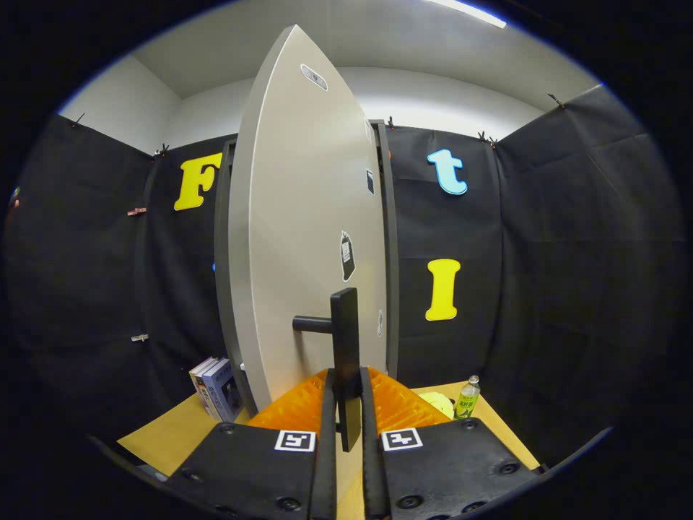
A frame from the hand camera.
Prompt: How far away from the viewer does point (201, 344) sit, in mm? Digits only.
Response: 858

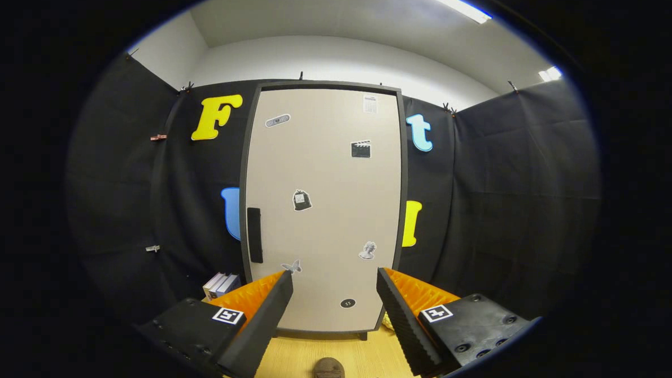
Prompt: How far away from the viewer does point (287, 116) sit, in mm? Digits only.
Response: 410

